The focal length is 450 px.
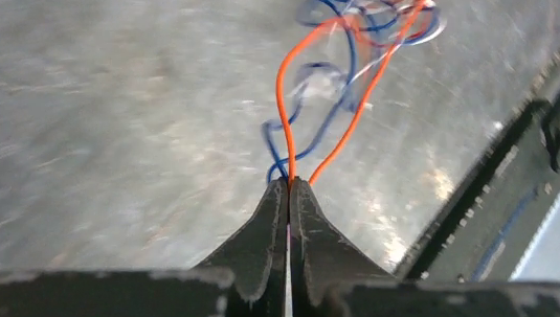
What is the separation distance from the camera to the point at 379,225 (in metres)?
0.329

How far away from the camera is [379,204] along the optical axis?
32.5 centimetres

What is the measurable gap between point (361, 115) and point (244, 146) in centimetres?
9.3

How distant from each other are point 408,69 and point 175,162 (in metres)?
0.187

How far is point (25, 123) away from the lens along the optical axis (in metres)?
0.186

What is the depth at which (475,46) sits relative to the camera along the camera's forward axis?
0.371m

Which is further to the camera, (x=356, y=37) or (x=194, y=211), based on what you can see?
(x=356, y=37)

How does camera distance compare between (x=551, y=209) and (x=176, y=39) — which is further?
(x=551, y=209)

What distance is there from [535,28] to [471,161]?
6.35 inches

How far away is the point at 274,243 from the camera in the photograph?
93 mm

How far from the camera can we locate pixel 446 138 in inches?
14.32

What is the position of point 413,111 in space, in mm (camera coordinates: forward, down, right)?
(334, -35, 101)

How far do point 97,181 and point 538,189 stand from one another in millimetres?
445

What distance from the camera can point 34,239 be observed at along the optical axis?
0.195 m

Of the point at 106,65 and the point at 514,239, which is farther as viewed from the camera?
the point at 514,239

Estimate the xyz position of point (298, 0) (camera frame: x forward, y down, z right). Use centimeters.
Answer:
(25.6, -9.2, 1.1)

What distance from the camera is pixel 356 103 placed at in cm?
29.6
